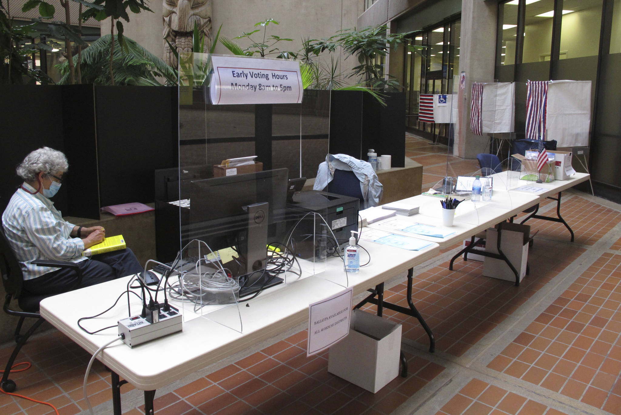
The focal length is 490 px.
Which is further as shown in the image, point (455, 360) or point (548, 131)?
point (548, 131)

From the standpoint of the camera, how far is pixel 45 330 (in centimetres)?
326

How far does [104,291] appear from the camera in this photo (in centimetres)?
206

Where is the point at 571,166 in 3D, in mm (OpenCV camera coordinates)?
(2669, -424, 5012)

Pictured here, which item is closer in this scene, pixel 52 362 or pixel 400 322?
pixel 52 362

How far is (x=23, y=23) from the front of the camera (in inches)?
277

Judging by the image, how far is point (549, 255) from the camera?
491cm

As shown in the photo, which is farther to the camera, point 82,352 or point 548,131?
point 548,131

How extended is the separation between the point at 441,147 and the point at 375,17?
759cm

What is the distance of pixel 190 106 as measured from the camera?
1791mm

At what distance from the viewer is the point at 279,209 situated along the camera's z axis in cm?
209

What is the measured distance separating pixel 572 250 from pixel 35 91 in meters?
5.09

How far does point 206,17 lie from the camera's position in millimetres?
10773

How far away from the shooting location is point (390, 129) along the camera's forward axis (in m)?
6.57

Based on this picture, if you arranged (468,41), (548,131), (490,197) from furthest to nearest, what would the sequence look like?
(468,41)
(548,131)
(490,197)

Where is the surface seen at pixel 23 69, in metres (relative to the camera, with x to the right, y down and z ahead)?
(-2.39, -1.14, 4.06)

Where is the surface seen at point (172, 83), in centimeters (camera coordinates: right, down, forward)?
(-149, -133, 529)

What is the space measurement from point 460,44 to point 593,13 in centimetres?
378

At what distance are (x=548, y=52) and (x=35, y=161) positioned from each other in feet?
27.9

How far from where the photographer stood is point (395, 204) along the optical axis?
141 inches

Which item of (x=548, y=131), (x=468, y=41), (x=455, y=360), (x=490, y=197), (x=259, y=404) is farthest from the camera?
(x=468, y=41)

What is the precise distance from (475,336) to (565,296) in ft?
3.80

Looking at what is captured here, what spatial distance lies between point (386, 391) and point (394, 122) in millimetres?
4533
